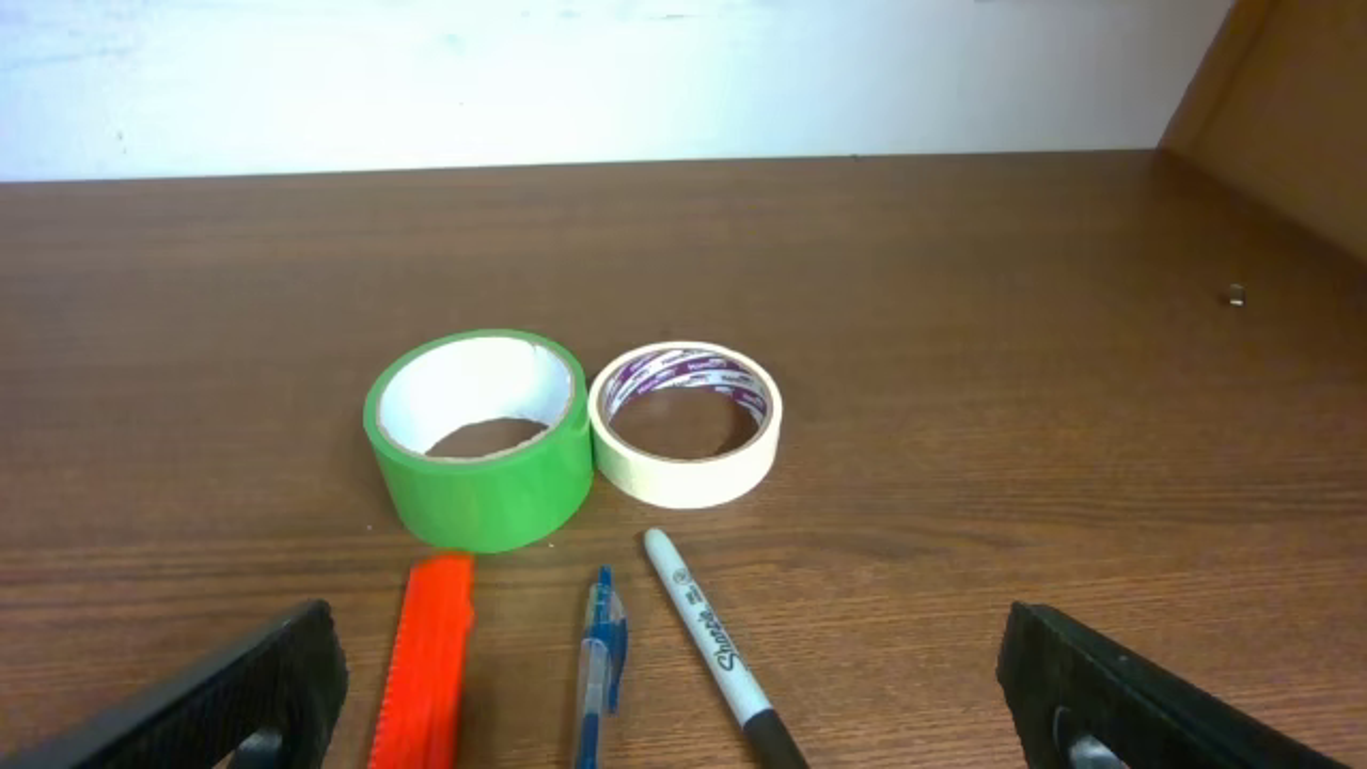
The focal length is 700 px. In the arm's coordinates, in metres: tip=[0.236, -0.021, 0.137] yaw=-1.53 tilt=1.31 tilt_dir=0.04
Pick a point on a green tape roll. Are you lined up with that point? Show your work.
Green tape roll: at (485, 503)
Where the gripper would land if it went straight down: below the picture
Error right in the picture ≈ -0.072 m
Error up in the picture ≈ 0.121 m
Picture right, in the arm's axes = (cos(yaw), sin(yaw)) = (cos(-1.53), sin(-1.53)) = (0.041, -0.999)
Picture up, in the arm's axes = (-sin(yaw), cos(yaw)) = (0.999, 0.041)
Move = error right × picture right + error up × picture up = -0.072 × (0.041, -0.999) + 0.121 × (0.999, 0.041) = (0.118, 0.077) m
Goal = tip + move = (0.236, -0.021) + (0.118, 0.077) = (0.354, 0.056) m
Length of the move = √(0.118² + 0.077²) = 0.141 m
Lined up (within 0.02 m)? 0.141 ≥ 0.02, so no
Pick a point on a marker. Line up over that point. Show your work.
Marker: at (757, 716)
Where the gripper would land if it went straight down: below the picture
Error right in the picture ≈ 0.028 m
Error up in the picture ≈ 0.053 m
Picture right, in the arm's axes = (cos(yaw), sin(yaw)) = (cos(-1.53), sin(-1.53)) = (0.041, -0.999)
Picture up, in the arm's axes = (-sin(yaw), cos(yaw)) = (0.999, 0.041)
Move = error right × picture right + error up × picture up = 0.028 × (0.041, -0.999) + 0.053 × (0.999, 0.041) = (0.054, -0.026) m
Goal = tip + move = (0.236, -0.021) + (0.054, -0.026) = (0.290, -0.047) m
Length of the move = √(0.054² + (-0.026)²) = 0.060 m
Lined up already (within 0.02 m)? 0.060 ≥ 0.02, so no
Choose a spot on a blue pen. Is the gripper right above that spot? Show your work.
Blue pen: at (605, 618)
Where the gripper would land if it went straight down: below the picture
Error right in the picture ≈ -0.024 m
Error up in the picture ≈ 0.089 m
Picture right, in the arm's axes = (cos(yaw), sin(yaw)) = (cos(-1.53), sin(-1.53)) = (0.041, -0.999)
Picture up, in the arm's axes = (-sin(yaw), cos(yaw)) = (0.999, 0.041)
Move = error right × picture right + error up × picture up = -0.024 × (0.041, -0.999) + 0.089 × (0.999, 0.041) = (0.088, 0.028) m
Goal = tip + move = (0.236, -0.021) + (0.088, 0.028) = (0.324, 0.007) m
Length of the move = √(0.088² + 0.028²) = 0.092 m
Lined up (within 0.02 m)? 0.092 ≥ 0.02, so no
